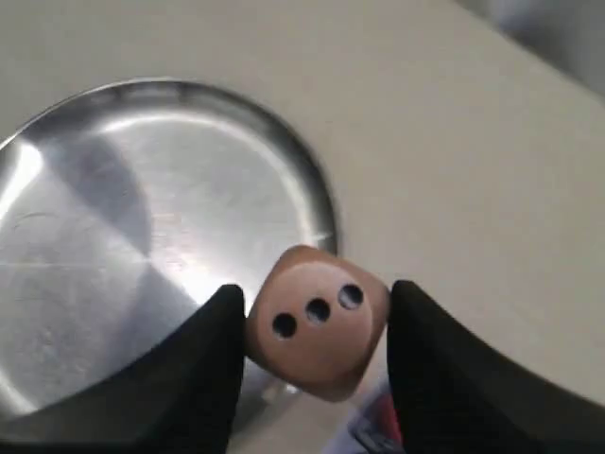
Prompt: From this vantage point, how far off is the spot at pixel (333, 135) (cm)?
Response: 33.8 cm.

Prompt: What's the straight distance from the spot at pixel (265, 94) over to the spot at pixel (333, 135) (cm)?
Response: 6.0 cm.

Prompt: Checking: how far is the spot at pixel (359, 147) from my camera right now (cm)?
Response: 33.6 cm.

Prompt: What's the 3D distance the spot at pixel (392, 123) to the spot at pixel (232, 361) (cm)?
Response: 27.4 cm.

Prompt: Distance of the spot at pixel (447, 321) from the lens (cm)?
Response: 9.5 cm.

